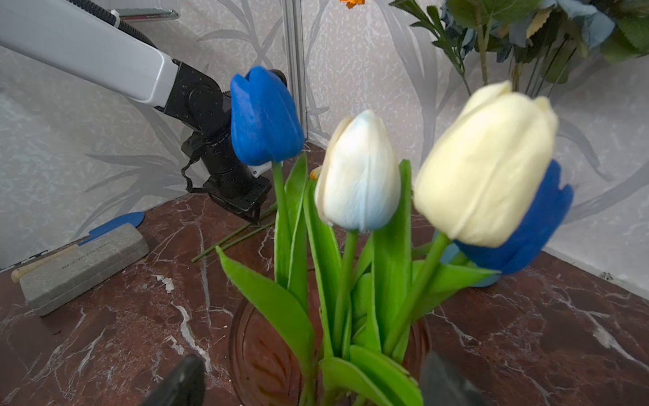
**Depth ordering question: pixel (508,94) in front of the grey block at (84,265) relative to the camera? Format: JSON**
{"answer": true}

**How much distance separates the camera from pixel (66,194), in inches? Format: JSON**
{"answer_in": 22.7}

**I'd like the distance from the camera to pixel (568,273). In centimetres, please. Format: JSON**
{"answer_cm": 46.4}

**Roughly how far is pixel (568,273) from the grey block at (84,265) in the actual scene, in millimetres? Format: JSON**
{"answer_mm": 720}

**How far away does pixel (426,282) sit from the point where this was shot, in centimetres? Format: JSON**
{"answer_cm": 12.1}

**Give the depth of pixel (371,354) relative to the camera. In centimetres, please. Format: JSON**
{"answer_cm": 13.2}

